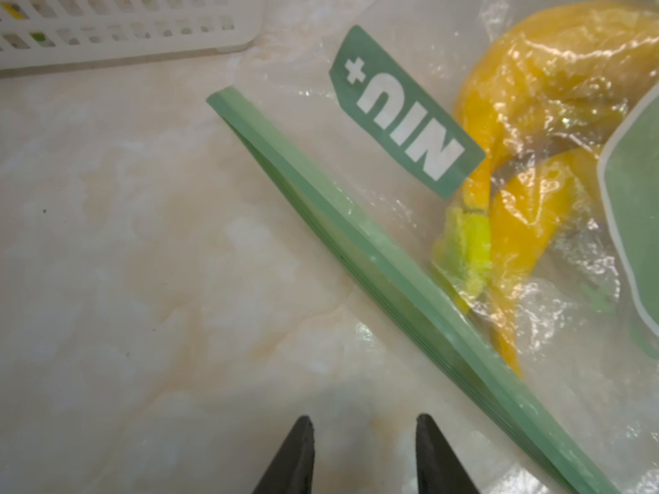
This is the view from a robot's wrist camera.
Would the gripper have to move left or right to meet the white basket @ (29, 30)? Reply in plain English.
To grasp the white basket @ (29, 30), the jaws have to slide left.
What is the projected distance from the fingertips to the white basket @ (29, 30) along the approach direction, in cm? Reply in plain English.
Moving straight along its axis, the tool tip reaches the level of the white basket @ (29, 30) after 10.7 cm.
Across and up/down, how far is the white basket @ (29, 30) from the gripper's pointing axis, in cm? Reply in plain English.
The alignment correction needed for the white basket @ (29, 30) in the end effector's frame is 15.5 cm left and 11.4 cm up.
